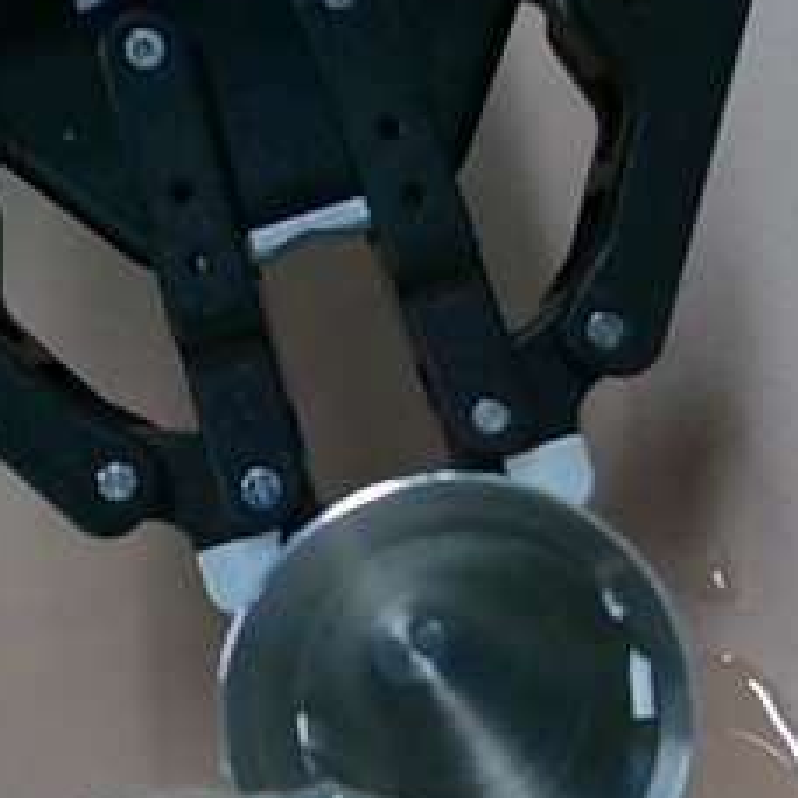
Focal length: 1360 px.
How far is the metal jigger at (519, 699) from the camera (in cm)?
14.1
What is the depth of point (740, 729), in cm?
24.6
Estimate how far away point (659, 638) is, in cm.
14.2
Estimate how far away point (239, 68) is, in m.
0.17
